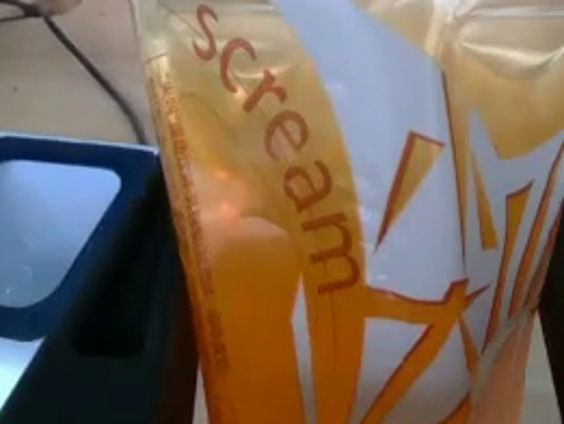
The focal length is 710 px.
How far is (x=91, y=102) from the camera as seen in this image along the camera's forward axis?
1.464 ft

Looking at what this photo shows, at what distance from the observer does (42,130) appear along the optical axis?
0.432 meters

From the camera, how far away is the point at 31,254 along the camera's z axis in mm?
243

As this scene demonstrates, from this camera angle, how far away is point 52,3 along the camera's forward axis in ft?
1.951

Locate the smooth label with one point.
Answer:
[340,277]

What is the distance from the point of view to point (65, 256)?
0.779 feet

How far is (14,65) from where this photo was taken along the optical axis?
0.507 meters

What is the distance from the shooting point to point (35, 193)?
263 mm
